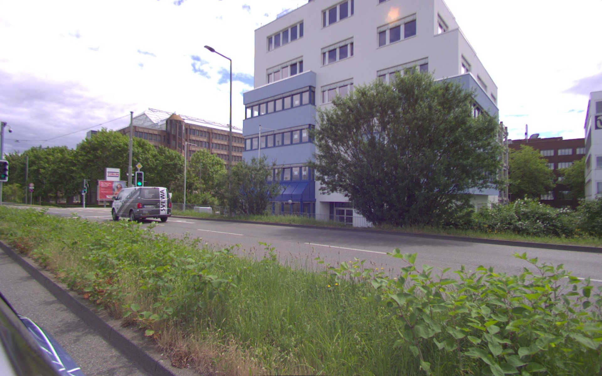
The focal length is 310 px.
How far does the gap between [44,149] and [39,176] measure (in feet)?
34.5

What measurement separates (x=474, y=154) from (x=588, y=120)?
58.7 metres

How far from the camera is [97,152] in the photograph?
59.0 meters

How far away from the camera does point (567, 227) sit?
546 inches

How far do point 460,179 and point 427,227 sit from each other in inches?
82.5

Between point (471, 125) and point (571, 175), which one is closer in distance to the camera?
point (471, 125)

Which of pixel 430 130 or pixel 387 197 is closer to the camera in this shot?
pixel 430 130

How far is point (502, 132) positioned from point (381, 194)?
15.0ft

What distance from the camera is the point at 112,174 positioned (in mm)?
53307

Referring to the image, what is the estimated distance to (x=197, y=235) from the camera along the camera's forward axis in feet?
39.3

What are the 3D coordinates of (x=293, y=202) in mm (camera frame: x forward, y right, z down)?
(29592, -273, 1425)

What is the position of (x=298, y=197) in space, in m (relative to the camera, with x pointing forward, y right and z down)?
(29.30, 0.23, 0.97)

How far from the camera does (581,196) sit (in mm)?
71901

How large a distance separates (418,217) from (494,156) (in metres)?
3.28

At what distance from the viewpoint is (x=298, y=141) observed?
120 ft

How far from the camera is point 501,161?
37.7ft

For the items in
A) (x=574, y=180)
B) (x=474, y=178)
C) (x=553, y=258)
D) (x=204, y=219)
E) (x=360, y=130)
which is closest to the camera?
(x=553, y=258)

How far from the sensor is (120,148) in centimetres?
5701

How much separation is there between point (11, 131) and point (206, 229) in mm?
18105

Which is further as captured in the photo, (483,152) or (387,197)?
(387,197)

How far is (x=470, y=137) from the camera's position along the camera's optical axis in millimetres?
10678

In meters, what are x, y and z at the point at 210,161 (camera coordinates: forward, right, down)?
(64.82, -17.87, -5.08)

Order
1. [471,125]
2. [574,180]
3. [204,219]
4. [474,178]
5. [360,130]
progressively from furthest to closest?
[574,180]
[204,219]
[360,130]
[474,178]
[471,125]
